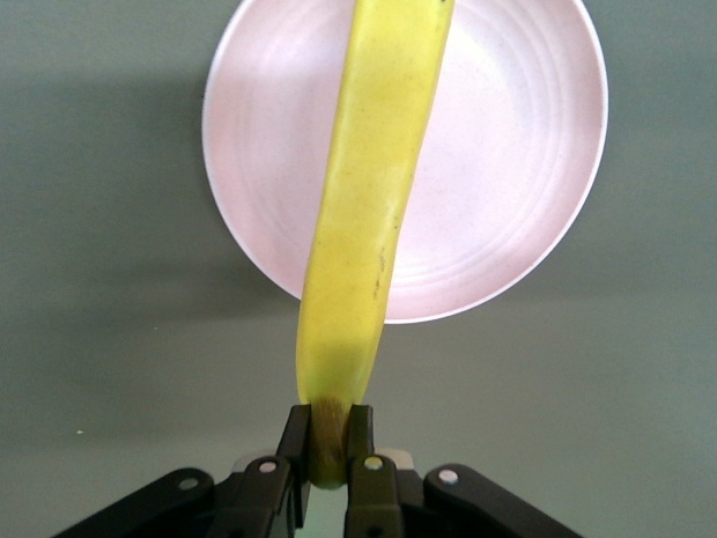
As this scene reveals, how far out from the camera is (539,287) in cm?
28.6

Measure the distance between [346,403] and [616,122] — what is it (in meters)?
0.207

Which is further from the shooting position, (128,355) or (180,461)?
(180,461)

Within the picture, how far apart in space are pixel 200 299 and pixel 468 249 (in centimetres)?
16.8

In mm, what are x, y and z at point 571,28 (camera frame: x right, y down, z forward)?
(96, -108, 199)

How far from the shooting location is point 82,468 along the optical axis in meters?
0.348

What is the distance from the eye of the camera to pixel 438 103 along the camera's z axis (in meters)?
0.224

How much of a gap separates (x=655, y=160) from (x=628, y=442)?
0.763 feet

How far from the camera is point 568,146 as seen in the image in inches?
8.92

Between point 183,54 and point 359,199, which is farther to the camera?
point 183,54

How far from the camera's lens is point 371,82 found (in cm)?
15.4

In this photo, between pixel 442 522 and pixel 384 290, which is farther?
pixel 384 290

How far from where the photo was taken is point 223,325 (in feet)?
0.957

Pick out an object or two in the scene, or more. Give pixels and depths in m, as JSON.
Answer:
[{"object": "pink plate", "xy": [509, 167], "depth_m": 0.238}, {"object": "banana", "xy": [370, 177], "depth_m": 0.161}]

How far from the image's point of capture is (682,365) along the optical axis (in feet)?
1.052

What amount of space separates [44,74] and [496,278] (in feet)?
0.849

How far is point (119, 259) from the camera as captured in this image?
0.268 meters

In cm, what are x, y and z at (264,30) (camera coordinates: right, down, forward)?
(-4.2, -10.7, 20.1)
